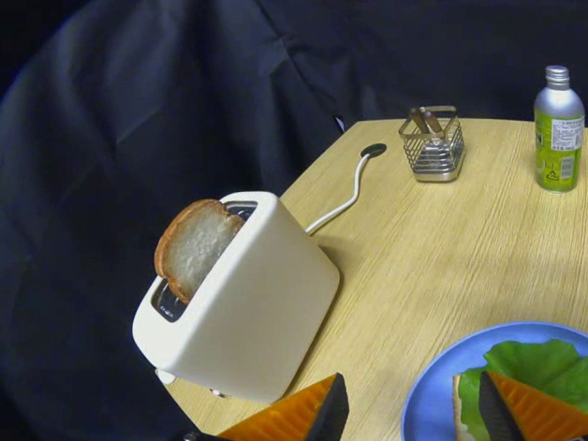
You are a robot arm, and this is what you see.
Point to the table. (458, 260)
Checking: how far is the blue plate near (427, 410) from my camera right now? 20.3 centimeters
